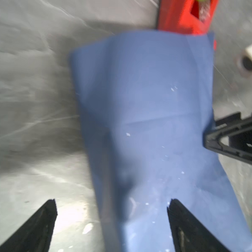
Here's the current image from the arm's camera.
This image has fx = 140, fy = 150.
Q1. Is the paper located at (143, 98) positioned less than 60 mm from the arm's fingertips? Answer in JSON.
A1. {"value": false}

